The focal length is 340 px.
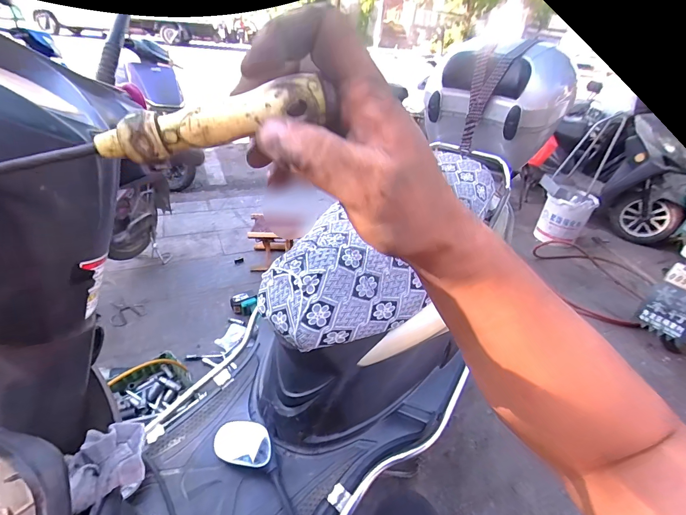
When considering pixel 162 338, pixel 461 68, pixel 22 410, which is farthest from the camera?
pixel 162 338

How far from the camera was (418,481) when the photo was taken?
3.361 feet

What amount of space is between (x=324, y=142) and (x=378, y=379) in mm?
683

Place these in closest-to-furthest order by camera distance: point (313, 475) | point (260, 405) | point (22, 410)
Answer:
1. point (22, 410)
2. point (313, 475)
3. point (260, 405)

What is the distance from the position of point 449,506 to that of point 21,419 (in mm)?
1085

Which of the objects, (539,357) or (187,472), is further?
(187,472)

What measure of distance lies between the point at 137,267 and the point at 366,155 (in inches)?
76.31

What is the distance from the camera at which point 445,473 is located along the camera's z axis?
3.437 feet

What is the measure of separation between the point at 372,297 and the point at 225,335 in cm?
101.1

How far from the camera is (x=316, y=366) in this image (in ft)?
2.29

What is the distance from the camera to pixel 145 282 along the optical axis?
167.6cm

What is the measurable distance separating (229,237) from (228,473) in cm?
161.4

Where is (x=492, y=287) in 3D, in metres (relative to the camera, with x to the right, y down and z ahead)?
(0.091, 0.018, 0.206)

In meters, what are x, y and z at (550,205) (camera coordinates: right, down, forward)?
(1.551, -0.390, 2.530)

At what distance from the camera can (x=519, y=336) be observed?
22.1 centimetres

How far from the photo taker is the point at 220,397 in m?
0.84

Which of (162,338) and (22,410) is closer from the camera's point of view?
(22,410)

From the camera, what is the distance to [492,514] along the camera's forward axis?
0.98m

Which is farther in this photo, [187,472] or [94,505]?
[187,472]

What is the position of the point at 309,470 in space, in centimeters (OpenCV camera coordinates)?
(-7.0, 44.0, 70.2)

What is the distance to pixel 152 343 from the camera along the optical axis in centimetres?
139.3

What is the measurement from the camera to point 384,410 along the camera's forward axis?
0.76 metres

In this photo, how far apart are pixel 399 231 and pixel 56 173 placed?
23.8 cm
